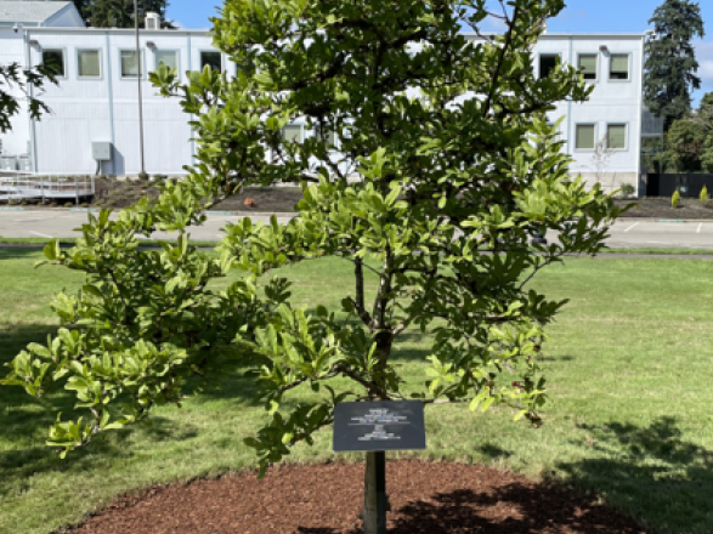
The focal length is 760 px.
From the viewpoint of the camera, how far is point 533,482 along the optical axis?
533 centimetres

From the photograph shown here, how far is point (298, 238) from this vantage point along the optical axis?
3.22m

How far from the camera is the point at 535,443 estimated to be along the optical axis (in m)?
6.07

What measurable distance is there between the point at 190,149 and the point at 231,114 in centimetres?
3579

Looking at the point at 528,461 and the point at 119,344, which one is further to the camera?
the point at 528,461

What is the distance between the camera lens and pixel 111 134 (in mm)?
38330

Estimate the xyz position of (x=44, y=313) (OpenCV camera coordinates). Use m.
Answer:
(-4.64, 0.70, 11.33)

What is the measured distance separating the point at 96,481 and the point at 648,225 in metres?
28.2

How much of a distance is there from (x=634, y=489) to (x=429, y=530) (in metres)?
1.64

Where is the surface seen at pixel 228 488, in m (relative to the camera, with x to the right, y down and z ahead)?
(-0.87, 1.52, 5.20)

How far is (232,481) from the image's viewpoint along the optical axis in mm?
5333

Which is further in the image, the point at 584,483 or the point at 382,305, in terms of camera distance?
the point at 584,483

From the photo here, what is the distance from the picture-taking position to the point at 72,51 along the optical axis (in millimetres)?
37862

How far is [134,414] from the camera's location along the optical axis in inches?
120

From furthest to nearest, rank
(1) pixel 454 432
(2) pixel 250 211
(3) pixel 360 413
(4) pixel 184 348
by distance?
(2) pixel 250 211 → (1) pixel 454 432 → (3) pixel 360 413 → (4) pixel 184 348

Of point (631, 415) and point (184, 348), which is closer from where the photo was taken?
point (184, 348)

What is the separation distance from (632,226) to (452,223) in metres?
27.8

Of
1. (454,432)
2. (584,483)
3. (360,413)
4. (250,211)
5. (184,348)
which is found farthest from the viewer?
(250,211)

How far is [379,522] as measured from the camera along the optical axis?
413 cm

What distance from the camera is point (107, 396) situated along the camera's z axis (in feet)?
9.94

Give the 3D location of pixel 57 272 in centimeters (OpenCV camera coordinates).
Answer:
(-614, 11, 1566)

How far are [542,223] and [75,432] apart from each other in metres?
2.05

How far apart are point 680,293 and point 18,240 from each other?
55.6ft
